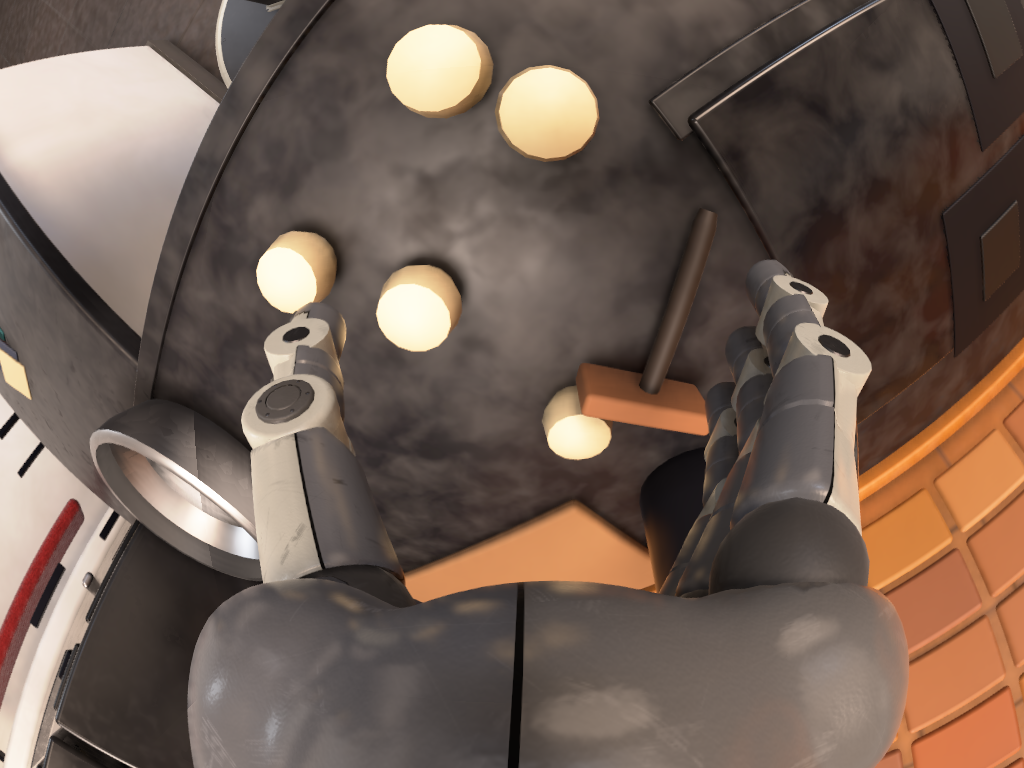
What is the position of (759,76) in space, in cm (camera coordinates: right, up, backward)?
(13.9, 17.3, -15.1)

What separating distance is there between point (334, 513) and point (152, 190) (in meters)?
0.87

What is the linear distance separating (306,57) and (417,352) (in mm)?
227

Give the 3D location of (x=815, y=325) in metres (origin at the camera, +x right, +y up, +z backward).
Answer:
(0.079, 0.015, -0.085)

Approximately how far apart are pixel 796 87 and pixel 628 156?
11.9cm

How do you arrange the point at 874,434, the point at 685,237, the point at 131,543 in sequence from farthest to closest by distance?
1. the point at 131,543
2. the point at 874,434
3. the point at 685,237

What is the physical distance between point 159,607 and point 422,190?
68.0cm

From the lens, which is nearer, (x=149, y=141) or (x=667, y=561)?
(x=667, y=561)

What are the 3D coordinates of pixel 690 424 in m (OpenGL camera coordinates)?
(0.126, -0.029, -0.266)

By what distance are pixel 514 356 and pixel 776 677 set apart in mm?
280

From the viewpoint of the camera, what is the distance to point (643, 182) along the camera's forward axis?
0.21 metres

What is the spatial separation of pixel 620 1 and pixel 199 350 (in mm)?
436

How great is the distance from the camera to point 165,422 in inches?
12.44

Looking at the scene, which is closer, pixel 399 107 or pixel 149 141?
pixel 399 107

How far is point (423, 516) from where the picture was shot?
1.445 ft

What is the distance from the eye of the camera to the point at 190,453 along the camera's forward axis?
12.30 inches

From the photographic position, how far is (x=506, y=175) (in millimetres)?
219

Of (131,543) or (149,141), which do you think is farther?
(149,141)

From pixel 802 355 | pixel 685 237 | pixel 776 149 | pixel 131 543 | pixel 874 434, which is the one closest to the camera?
pixel 802 355

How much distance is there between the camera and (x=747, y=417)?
0.11m

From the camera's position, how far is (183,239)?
237 millimetres

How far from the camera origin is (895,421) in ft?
1.04

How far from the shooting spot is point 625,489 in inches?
15.37
